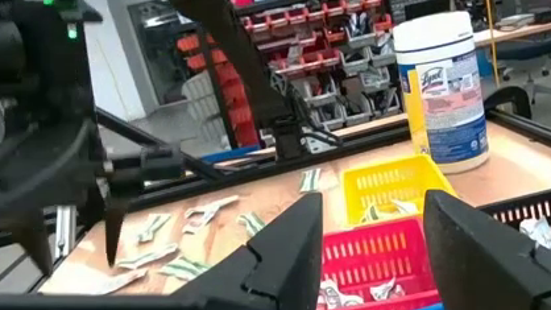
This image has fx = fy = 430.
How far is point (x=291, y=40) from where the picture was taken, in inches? approximately 90.8 in
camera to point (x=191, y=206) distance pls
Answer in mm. approximately 729 mm
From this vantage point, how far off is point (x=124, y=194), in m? approximately 0.359 m
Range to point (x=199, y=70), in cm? approximately 285.8 cm
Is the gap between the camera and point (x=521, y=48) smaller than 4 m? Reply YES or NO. YES
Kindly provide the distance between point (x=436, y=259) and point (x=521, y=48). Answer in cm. approximately 302.4 cm
